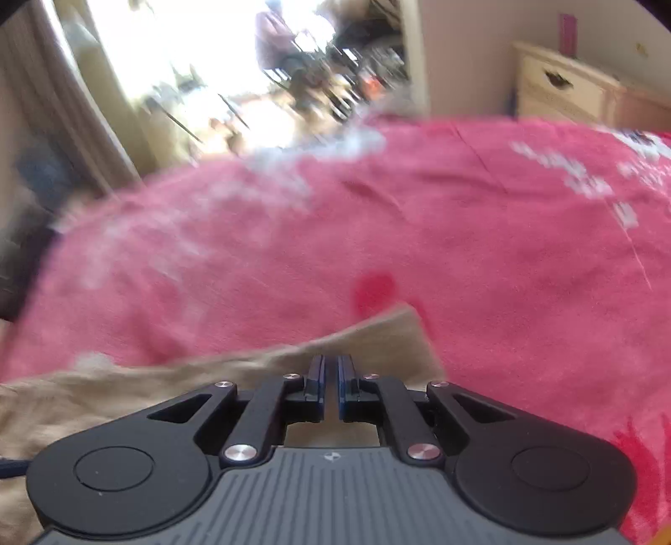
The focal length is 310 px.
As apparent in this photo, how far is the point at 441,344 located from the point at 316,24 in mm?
1768

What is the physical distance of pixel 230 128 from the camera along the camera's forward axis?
1.846 meters

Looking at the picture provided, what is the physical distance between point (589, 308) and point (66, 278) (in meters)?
0.591

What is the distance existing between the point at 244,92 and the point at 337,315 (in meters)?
2.850

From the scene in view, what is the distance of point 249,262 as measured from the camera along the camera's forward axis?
10.06 inches

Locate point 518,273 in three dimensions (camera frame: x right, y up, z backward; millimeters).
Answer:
(133, 12, -197)

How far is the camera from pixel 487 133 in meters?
0.311

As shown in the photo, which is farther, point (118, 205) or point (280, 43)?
point (280, 43)

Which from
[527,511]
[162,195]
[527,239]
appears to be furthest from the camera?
[162,195]

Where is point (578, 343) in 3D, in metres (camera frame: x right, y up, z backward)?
(0.159, -0.035, -0.155)

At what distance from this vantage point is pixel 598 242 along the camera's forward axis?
193 millimetres

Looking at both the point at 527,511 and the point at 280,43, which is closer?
the point at 527,511

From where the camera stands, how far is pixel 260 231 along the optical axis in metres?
0.275

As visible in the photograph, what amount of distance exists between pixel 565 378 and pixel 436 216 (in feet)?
0.531

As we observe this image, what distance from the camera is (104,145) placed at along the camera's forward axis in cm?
105.5

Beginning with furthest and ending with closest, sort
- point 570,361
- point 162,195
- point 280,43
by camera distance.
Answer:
point 280,43 > point 162,195 > point 570,361

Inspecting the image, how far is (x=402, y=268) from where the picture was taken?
22.2 cm

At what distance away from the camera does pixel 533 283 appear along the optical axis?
189mm

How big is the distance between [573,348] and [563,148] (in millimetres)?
268

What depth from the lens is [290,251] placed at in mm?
253

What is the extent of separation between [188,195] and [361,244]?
24.3 centimetres

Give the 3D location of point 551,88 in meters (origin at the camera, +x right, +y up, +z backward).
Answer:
(0.667, 0.618, -0.631)
